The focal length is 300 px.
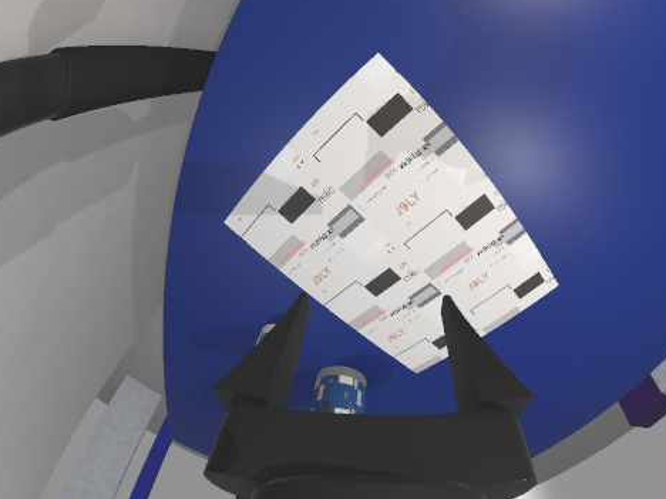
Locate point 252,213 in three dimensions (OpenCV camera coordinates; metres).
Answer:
(-0.077, -0.033, 0.283)

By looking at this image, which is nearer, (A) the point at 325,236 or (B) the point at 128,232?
(A) the point at 325,236

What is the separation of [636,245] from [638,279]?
6.0 centimetres

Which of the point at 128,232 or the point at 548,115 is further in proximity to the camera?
the point at 128,232

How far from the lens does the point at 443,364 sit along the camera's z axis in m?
0.35

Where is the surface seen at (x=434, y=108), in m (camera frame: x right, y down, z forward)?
(0.077, -0.111, 0.211)

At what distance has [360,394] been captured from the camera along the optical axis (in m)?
0.35

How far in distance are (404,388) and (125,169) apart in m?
0.67

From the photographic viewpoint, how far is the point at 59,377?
0.47 m

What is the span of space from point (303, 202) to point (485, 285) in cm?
19.9

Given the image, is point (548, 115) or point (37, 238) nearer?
point (548, 115)

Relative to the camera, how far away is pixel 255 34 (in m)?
0.20

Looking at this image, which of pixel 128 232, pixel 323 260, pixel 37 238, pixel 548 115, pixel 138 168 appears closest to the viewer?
pixel 548 115

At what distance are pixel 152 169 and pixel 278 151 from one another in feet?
1.85

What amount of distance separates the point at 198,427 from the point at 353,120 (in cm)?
71.6

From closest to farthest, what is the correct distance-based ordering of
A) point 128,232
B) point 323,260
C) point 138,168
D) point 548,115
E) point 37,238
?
point 548,115, point 323,260, point 37,238, point 138,168, point 128,232

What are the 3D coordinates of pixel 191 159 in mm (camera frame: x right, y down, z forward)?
(-138, -85, 264)

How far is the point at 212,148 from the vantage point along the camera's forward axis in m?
0.26

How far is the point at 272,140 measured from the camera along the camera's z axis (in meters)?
0.24

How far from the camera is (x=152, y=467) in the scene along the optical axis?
44.29 inches

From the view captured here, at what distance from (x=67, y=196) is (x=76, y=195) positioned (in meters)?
0.02

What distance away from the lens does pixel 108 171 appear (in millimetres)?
476

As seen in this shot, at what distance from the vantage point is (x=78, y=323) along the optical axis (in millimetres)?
532
